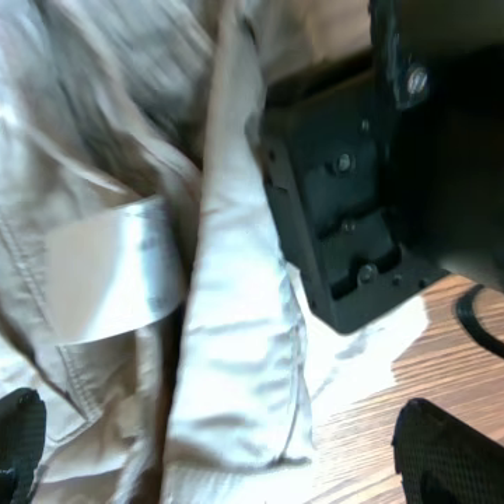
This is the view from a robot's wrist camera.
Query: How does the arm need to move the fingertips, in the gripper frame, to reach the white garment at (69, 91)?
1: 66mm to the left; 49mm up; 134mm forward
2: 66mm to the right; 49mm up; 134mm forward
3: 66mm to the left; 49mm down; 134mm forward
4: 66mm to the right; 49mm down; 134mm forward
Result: 1
